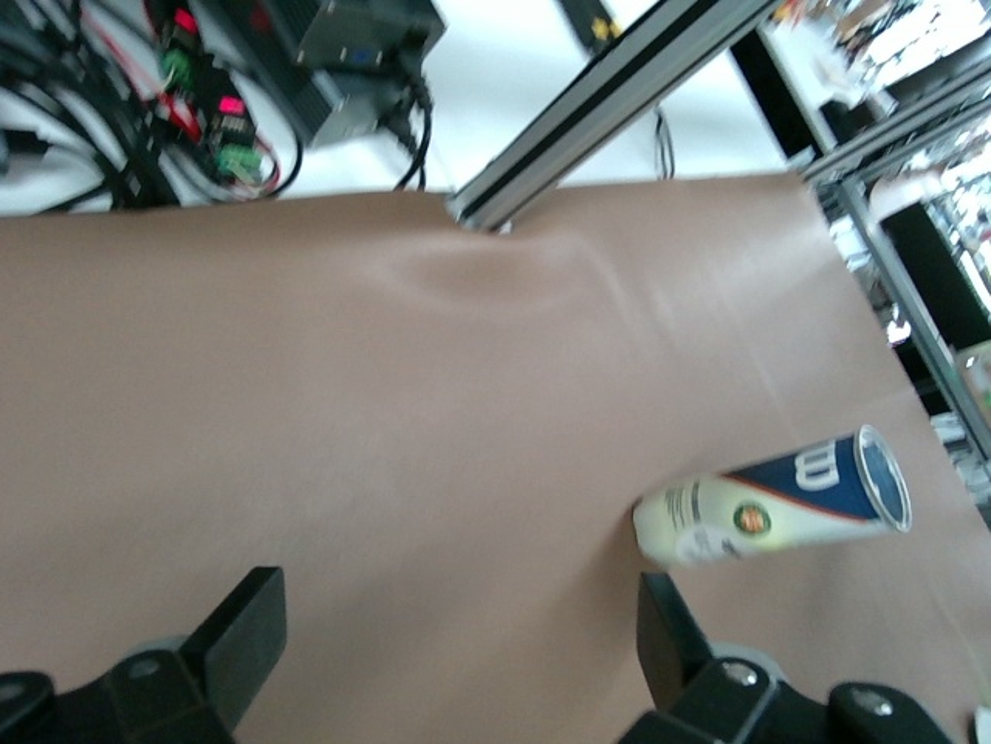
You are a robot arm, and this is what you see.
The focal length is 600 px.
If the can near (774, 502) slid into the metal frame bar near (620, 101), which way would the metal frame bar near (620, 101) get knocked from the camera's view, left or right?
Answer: left
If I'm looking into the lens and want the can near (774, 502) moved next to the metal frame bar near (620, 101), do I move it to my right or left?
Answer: right
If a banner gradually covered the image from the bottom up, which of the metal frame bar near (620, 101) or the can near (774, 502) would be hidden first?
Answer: the can
